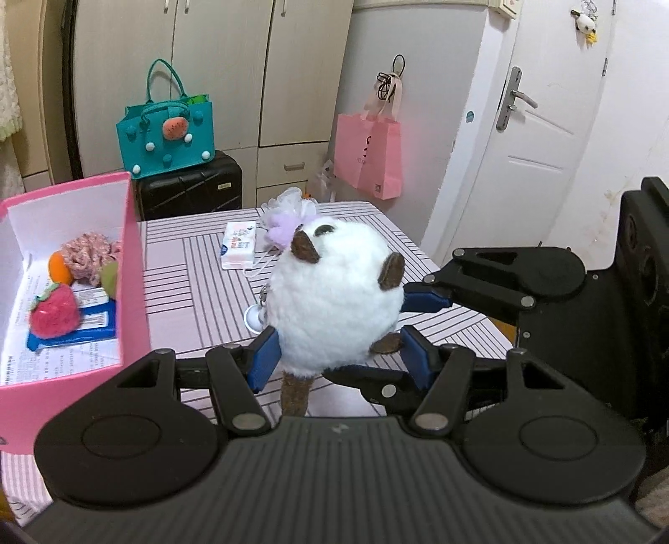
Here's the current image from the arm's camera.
**Question:** Please report the distance between the lens and the surface at 514,160. Answer in inches.
**Answer:** 37.9 inches

**Question:** I want to know how far the surface at 318,249 is from the camera. Answer in inches.
**Answer:** 5.7 inches

**Question:** Tell me the distance from the camera to the surface at 344,85. Answer in inches.
**Answer:** 47.6 inches

